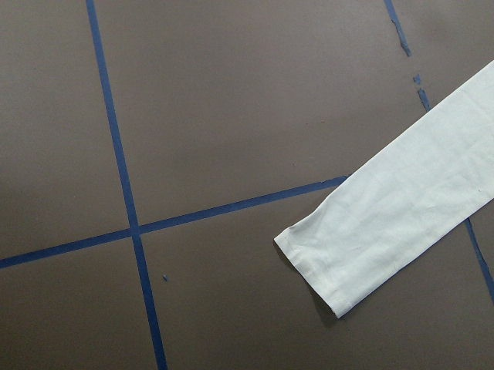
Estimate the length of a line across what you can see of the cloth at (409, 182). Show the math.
True size ≈ 12.9 cm
Opposite edges: (382, 149), (448, 231)
Size in pixels = √((448 - 382)² + (231 - 149)²) = 105 px
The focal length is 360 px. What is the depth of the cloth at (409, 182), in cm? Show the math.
Distance = focal length × true size / size in pixels = 360 × 12.9 / 105 = 44.2 cm
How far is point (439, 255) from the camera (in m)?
0.437
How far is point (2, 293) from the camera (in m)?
0.396
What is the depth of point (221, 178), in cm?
43.8
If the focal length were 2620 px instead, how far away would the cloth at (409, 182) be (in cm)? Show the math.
Distance = focal length × true size / size in pixels = 2620 × 12.9 / 105 = 321.9 cm
